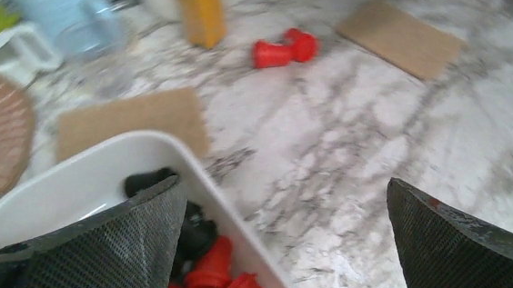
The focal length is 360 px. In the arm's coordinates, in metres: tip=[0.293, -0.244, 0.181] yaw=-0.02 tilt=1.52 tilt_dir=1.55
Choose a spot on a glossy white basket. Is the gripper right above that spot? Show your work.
Glossy white basket: pixel (82, 186)
Going straight down, the gripper lands at: (273, 267)
Offset right in the image: about -0.166 m
Offset up in the image: about 0.076 m
Image right, in the arm's axes = (cos(yaw), sin(yaw)) = (cos(-0.02), sin(-0.02)) = (1.000, -0.020)
Image up, in the arm's axes = (-sin(yaw), cos(yaw)) = (0.020, 1.000)
Move = offset right * image right + offset up * image up = -0.166 * (1.000, -0.020) + 0.076 * (0.020, 1.000) = (-0.164, 0.079) m
Goal = tip + move = (0.293, -0.244) + (-0.164, 0.079) = (0.129, -0.165) m
Distance to move = sqrt((-0.164)^2 + 0.079^2) = 0.182 m
Lined up (within 0.02 m)? 0.182 >= 0.02, so no
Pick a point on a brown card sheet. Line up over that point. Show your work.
Brown card sheet: pixel (405, 41)
Going straight down, the gripper lands at: (273, 267)
Offset right in the image: about 0.167 m
Offset up in the image: about 0.316 m
Image right, in the arm's axes = (cos(yaw), sin(yaw)) = (cos(-0.02), sin(-0.02)) = (1.000, -0.020)
Image up, in the arm's axes = (-sin(yaw), cos(yaw)) = (0.020, 1.000)
Move = offset right * image right + offset up * image up = 0.167 * (1.000, -0.020) + 0.316 * (0.020, 1.000) = (0.173, 0.313) m
Goal = tip + move = (0.293, -0.244) + (0.173, 0.313) = (0.466, 0.069) m
Distance to move = sqrt(0.173^2 + 0.313^2) = 0.358 m
Lined up before moving (within 0.02 m)? 0.358 >= 0.02, so no
